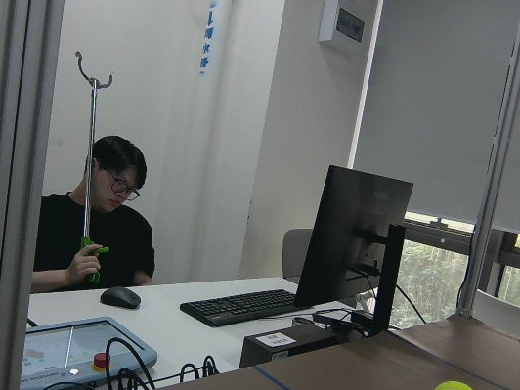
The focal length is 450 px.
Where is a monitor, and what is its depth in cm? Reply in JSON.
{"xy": [358, 235], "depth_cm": 109.4}
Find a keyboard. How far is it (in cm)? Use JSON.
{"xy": [238, 308], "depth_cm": 127.0}
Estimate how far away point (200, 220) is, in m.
2.620
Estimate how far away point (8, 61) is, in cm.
41.0
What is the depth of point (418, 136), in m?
2.628
